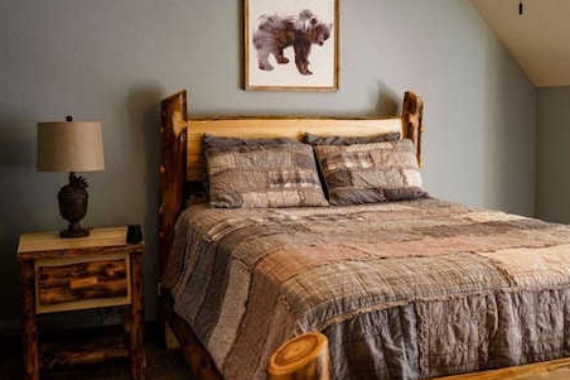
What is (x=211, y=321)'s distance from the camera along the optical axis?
2.57 meters

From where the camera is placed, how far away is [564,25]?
12.5 ft

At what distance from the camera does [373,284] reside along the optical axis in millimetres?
1893

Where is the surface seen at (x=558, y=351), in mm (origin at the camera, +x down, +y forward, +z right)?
(476, 2011, 805)

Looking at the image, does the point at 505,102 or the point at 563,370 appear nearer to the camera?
the point at 563,370

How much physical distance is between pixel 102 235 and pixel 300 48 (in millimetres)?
1533

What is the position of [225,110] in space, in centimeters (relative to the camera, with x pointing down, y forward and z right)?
(-44, 386, -33)

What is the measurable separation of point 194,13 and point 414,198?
155 cm

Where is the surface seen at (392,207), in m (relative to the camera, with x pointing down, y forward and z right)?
(0.09, 3.32, 0.52)

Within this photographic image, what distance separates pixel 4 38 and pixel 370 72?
2013 mm

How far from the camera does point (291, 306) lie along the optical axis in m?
1.89

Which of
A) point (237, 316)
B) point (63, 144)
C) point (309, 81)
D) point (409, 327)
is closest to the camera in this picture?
point (409, 327)

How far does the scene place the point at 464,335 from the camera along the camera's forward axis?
192 centimetres

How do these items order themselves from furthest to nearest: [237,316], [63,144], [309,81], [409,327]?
[309,81]
[63,144]
[237,316]
[409,327]

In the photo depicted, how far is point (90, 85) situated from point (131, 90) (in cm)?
21

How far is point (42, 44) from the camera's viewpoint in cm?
353

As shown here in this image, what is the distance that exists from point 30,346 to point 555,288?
7.17 feet

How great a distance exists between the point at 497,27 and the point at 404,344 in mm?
3017

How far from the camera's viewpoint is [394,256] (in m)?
2.12

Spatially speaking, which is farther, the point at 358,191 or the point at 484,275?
the point at 358,191

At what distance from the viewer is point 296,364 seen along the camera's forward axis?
5.13 ft

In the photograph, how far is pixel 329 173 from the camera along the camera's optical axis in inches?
141

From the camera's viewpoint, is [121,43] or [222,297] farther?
[121,43]
